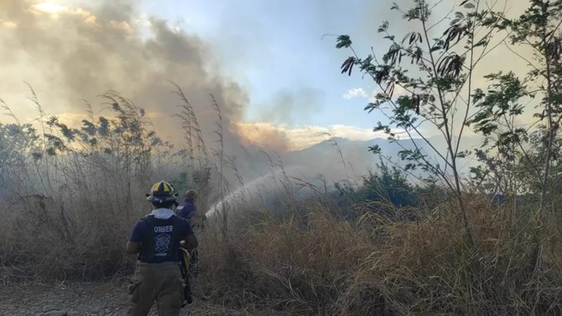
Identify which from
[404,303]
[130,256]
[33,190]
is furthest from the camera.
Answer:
[33,190]

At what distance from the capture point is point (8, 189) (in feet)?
24.2

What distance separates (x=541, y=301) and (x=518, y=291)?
18 centimetres

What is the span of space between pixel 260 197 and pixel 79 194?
333 centimetres

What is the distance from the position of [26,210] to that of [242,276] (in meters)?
4.49

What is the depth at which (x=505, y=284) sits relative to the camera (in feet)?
11.7

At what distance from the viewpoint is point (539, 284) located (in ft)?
11.3

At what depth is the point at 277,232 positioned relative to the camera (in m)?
5.16

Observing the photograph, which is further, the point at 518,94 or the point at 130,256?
the point at 130,256

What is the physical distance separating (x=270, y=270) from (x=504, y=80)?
3467 mm

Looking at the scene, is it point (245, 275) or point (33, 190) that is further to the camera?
point (33, 190)

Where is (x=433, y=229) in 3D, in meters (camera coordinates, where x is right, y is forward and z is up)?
(1.68, 4.14, -0.78)

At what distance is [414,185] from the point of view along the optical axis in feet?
16.5

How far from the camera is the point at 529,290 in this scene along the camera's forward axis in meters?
3.48

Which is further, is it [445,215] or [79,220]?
[79,220]

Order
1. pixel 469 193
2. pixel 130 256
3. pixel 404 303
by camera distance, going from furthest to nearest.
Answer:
pixel 130 256 → pixel 469 193 → pixel 404 303

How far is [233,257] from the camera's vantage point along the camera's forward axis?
17.3ft

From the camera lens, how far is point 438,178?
4.41 meters

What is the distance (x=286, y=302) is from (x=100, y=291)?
298 centimetres

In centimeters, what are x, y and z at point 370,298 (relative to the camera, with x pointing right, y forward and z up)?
(94, 396, -148)

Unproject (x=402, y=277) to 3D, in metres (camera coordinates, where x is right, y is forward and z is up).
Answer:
(1.26, 3.89, -1.23)

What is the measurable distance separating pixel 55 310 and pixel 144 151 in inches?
126

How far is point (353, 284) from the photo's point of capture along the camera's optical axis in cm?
401
